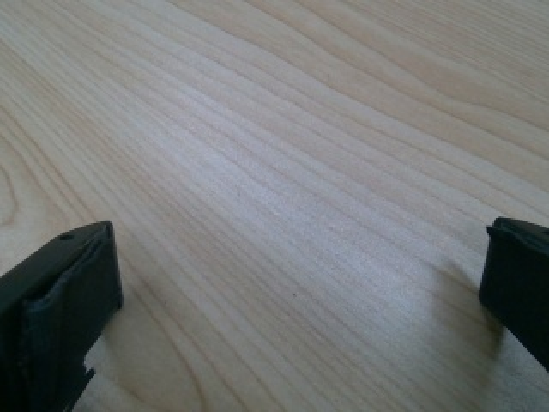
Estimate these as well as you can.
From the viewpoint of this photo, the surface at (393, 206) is 5 inches away.
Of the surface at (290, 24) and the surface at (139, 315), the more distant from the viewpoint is the surface at (290, 24).
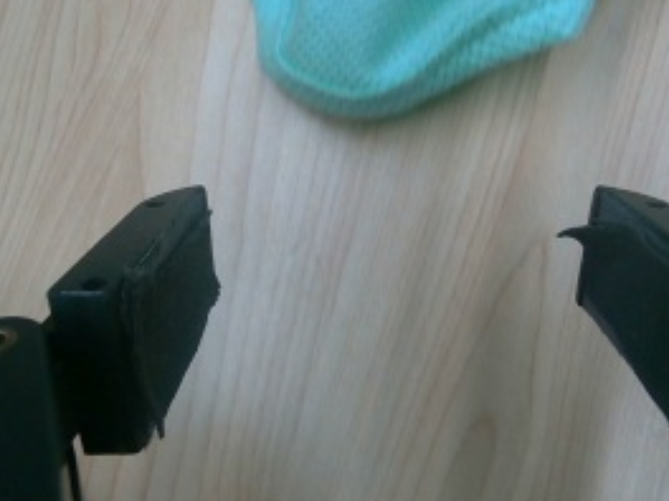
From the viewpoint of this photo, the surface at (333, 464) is 6 inches away.
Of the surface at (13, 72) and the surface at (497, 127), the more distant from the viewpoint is the surface at (13, 72).
